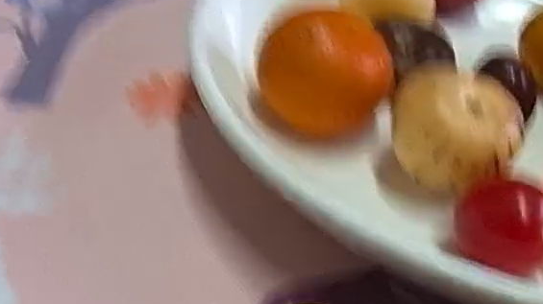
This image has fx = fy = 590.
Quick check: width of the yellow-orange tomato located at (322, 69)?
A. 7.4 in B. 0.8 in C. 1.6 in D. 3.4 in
C.
